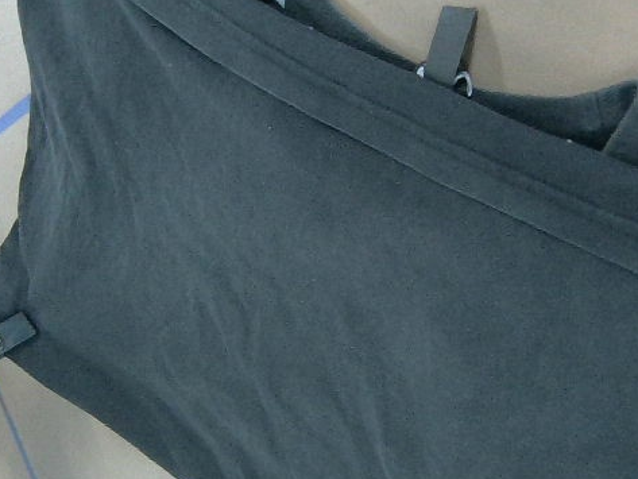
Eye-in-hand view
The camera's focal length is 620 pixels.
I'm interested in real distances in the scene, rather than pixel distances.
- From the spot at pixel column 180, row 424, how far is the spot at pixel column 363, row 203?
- 234 mm.
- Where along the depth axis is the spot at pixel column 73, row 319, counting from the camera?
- 482 mm.
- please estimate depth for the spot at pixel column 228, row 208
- 355 mm.
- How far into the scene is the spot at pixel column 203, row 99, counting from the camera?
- 346 mm.
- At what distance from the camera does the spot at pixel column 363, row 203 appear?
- 299 mm.
